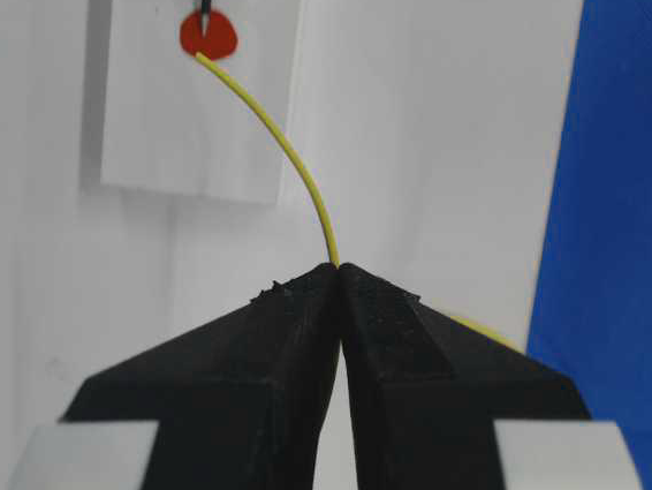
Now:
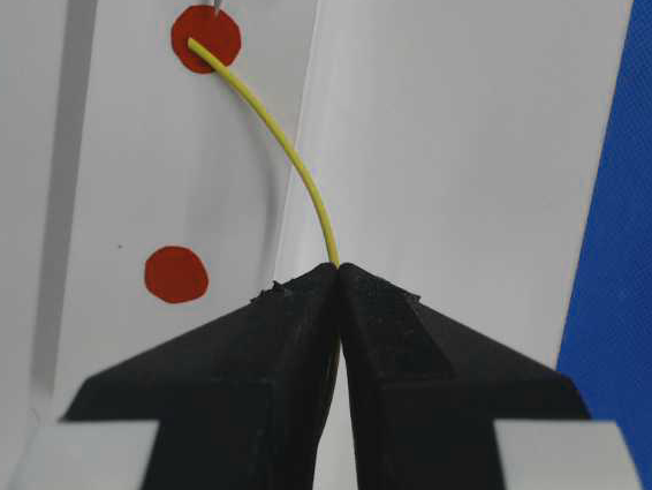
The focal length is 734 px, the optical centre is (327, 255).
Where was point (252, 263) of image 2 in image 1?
[276, 21]
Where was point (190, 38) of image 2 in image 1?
out of view
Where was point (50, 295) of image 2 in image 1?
[95, 77]
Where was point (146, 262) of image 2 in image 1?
[181, 23]
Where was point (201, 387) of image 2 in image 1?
on the gripper
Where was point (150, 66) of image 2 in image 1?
out of view
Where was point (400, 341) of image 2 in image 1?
on the gripper
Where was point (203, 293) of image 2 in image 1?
[233, 51]
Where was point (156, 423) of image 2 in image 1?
on the gripper
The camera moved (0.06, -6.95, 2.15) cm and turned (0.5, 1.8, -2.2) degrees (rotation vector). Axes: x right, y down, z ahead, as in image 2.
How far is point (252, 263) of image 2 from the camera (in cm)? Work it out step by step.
Match in image 1: (276, 21)
Lens distortion: small
With the camera's turn undone = (276, 21) rotated by (-0.5, -1.8, 2.2) degrees = (262, 25)
Shift in y = 25 - 263 = -238 px
Pixels from centre = 25 - 255 = -230 px
Depth = (focal length × move down - pixels from centre × move ahead) / shift = (734 × (-6.95) - (-230) × 2.15) / (-238) = (-5101.3 - (-494.5)) / (-238) = -4606.8 / (-238) = 19.4 cm
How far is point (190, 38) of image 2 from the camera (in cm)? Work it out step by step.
Match in image 1: out of view, so can't triangulate
Depth by eye ≈ 18.2 cm
